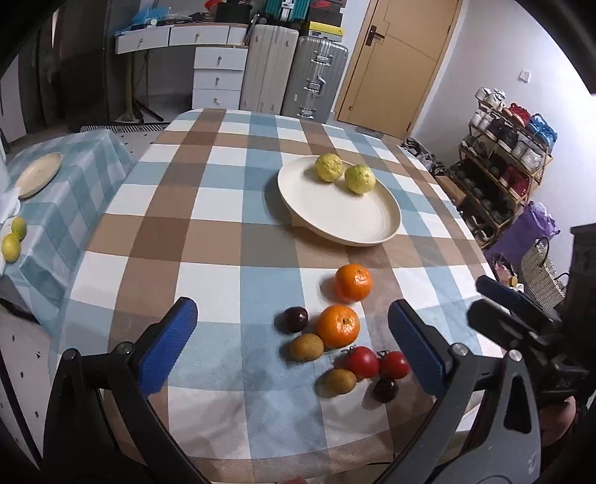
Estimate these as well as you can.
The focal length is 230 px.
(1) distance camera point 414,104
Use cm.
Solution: 194.2 centimetres
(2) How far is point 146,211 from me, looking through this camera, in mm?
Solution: 257 millimetres
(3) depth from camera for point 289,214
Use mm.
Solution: 312 millimetres
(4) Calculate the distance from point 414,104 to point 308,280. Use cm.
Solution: 258.7 centimetres
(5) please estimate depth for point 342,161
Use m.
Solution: 0.396 metres
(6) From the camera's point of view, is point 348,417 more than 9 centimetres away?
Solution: Yes
